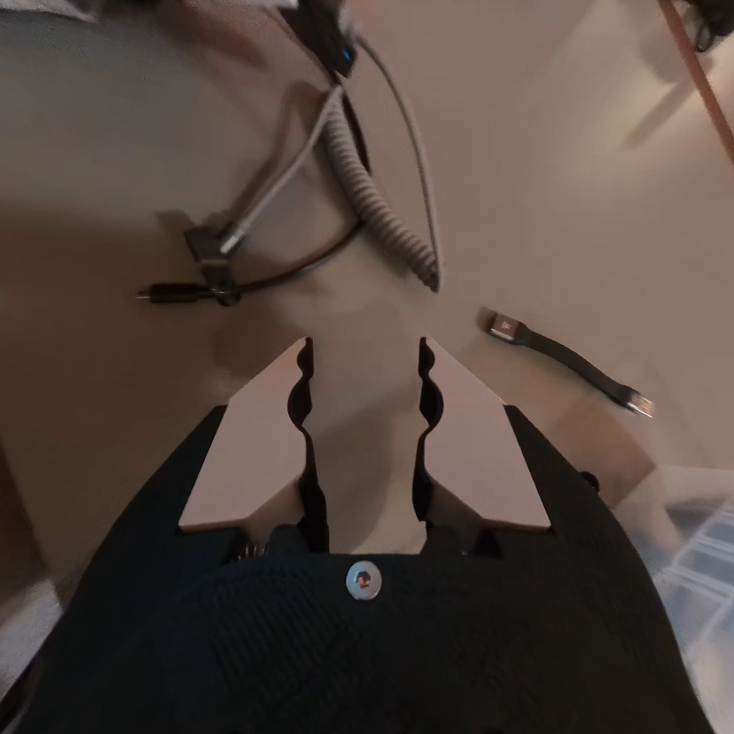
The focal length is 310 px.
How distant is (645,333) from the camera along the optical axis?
0.24m

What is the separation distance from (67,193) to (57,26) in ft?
0.33

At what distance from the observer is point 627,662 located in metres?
0.04

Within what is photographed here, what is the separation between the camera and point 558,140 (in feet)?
0.80

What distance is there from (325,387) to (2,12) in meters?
0.27

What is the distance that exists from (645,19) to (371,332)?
1.341 feet

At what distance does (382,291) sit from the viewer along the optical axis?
0.20 metres

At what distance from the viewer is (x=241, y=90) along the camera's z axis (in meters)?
0.19

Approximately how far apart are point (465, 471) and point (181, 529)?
0.06 m

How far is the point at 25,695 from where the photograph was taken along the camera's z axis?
0.431 ft

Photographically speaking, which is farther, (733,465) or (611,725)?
(733,465)

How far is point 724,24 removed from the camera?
11.79 inches

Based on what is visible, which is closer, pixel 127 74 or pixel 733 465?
pixel 127 74

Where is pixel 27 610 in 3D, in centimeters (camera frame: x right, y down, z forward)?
(-15.0, 10.8, 13.6)

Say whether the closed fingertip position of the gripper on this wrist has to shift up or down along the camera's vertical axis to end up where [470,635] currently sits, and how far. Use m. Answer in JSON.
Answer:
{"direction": "down", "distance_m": 0.052}

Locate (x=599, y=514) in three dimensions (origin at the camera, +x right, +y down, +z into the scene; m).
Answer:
(0.048, 0.030, 0.064)

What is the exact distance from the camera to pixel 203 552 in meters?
0.06

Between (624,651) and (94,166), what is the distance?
0.27 metres

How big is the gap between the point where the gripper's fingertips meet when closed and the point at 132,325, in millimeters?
123

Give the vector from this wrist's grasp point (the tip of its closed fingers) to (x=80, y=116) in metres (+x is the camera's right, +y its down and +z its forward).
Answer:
(-0.156, -0.123, 0.015)

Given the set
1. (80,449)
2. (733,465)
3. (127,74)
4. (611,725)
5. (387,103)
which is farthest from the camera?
(733,465)

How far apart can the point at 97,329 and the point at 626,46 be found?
474 mm

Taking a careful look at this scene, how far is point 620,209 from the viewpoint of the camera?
0.25 meters

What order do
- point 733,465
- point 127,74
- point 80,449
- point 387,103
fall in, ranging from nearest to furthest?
point 80,449
point 127,74
point 387,103
point 733,465

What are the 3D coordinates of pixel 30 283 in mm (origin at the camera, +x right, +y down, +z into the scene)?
(-167, -41, 153)

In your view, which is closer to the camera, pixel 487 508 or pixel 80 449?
pixel 487 508

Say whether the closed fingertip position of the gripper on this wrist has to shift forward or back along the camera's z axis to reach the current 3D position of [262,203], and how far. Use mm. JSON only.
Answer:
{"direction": "forward", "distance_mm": 27}
